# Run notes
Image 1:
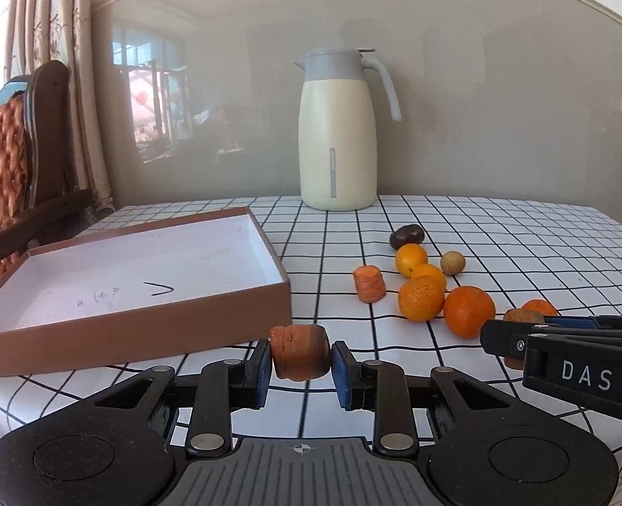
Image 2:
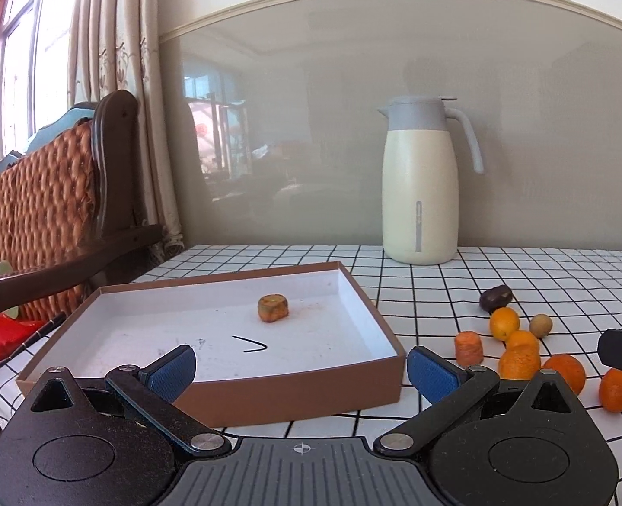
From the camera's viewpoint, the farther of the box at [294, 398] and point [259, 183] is point [259, 183].
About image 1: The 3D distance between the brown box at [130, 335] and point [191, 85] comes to 565 mm.
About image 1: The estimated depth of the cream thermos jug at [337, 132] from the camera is 463 mm.
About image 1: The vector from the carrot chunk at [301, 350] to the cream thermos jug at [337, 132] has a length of 403 mm.
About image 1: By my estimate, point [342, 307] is 274 mm from the camera.
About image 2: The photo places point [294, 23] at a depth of 548 mm.
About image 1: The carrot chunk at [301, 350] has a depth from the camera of 128 mm.
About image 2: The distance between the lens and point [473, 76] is 493 mm.
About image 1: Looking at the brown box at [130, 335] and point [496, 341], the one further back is the brown box at [130, 335].
